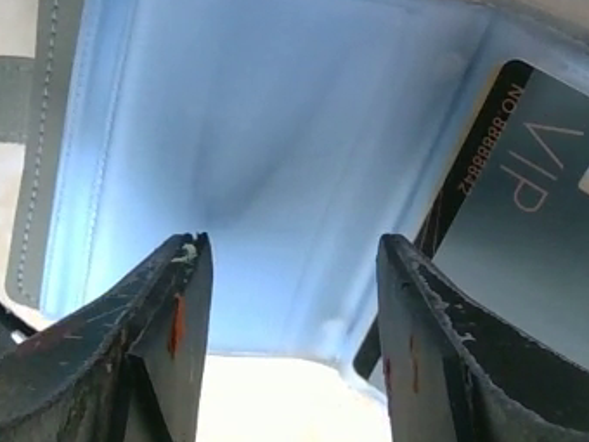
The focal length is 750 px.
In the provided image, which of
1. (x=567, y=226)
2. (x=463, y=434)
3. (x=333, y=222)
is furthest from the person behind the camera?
(x=333, y=222)

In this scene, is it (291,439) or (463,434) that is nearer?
(463,434)

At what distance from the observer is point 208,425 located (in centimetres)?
23.2

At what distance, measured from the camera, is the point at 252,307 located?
0.172m

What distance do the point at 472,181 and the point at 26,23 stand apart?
0.407ft

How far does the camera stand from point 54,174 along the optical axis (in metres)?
0.144

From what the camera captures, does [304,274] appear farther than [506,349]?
Yes

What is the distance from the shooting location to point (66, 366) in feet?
0.277

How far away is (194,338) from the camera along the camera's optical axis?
5.77 inches

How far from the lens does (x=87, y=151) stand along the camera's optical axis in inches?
5.48

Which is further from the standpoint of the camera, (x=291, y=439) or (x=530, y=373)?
(x=291, y=439)

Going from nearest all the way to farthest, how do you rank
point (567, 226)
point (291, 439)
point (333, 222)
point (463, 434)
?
1. point (463, 434)
2. point (567, 226)
3. point (333, 222)
4. point (291, 439)

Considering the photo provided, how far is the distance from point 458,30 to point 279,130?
1.53 inches

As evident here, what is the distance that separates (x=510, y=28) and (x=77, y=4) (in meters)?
0.078

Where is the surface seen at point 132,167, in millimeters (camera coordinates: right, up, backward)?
(-30, 10, -141)

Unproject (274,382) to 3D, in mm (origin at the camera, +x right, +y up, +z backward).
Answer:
(-5, -44, -211)

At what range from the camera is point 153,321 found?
107mm

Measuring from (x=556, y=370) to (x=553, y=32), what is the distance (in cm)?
7.5

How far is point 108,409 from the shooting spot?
0.277 feet

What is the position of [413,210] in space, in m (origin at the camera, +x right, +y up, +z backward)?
(0.025, 0.002, -0.157)

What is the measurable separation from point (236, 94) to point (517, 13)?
0.055m

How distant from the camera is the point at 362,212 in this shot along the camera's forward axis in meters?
0.160
